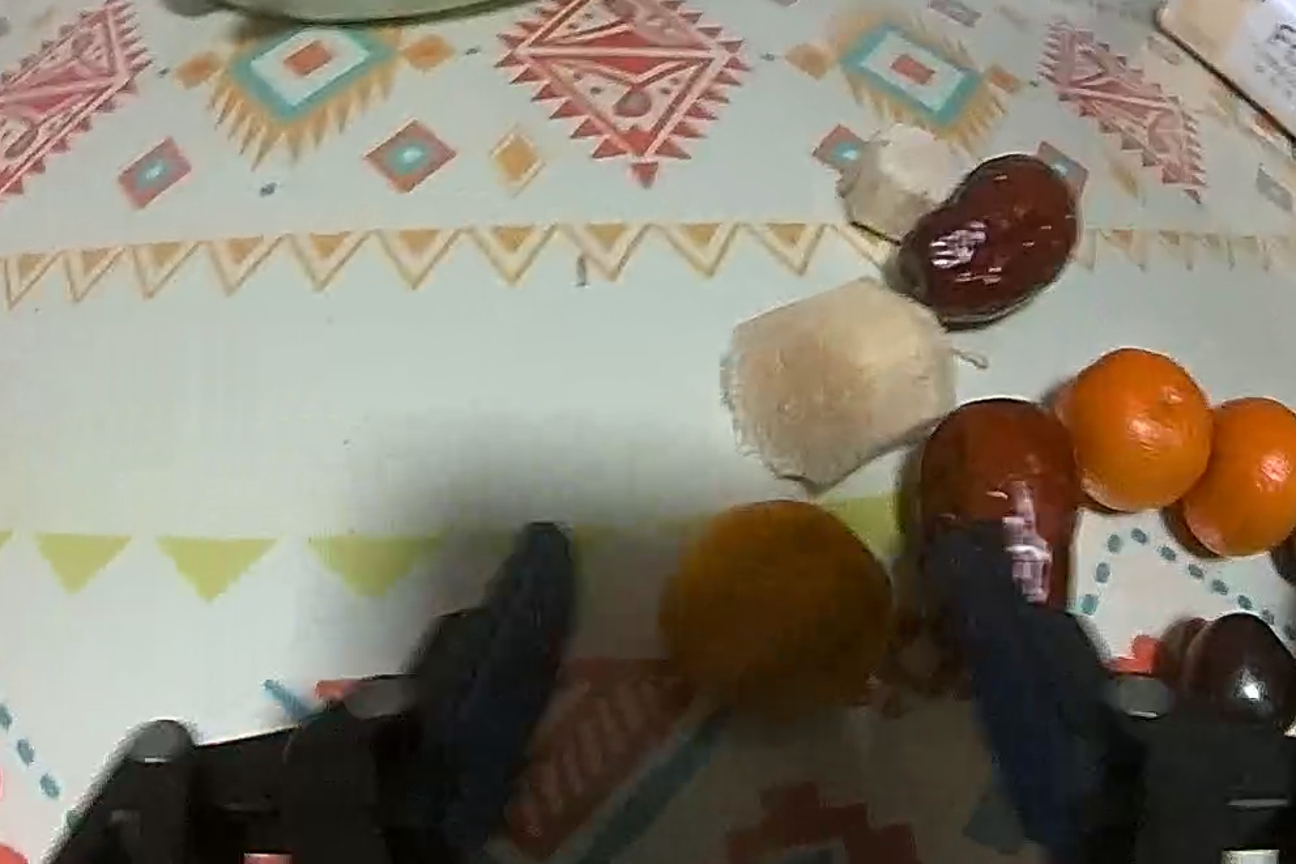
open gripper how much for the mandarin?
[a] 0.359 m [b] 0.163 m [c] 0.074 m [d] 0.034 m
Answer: [d]
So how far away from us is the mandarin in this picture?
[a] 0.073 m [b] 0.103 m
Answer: [b]
